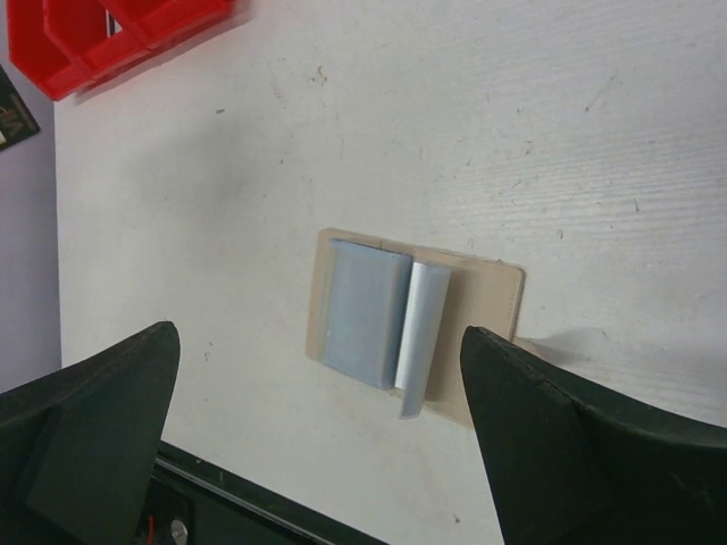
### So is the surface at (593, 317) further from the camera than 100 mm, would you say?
Yep.

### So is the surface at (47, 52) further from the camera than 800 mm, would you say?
Nope.

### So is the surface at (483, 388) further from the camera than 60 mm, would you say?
Yep.

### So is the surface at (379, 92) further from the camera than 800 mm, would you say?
Nope.

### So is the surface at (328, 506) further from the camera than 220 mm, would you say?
Yep.

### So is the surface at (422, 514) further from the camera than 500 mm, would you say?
Nope.

